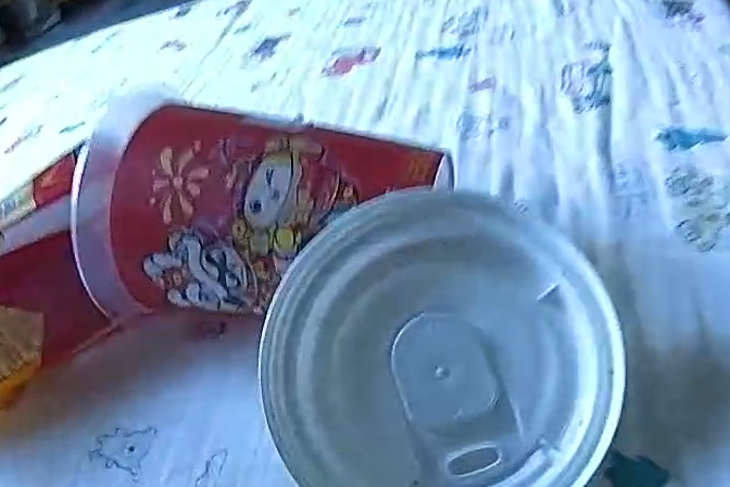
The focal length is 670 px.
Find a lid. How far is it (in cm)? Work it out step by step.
Position in the image: (440, 365)
Edges: (260, 372), (625, 372)
Span in the image = 625 - 260 = 365 px
Actual span ≈ 9.7 cm
Distance from the camera = focal length · actual span / span in the image = 670 · 9.7 / 365 = 17.8 cm
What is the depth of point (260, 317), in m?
0.247
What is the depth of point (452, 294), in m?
0.188
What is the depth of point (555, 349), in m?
0.180
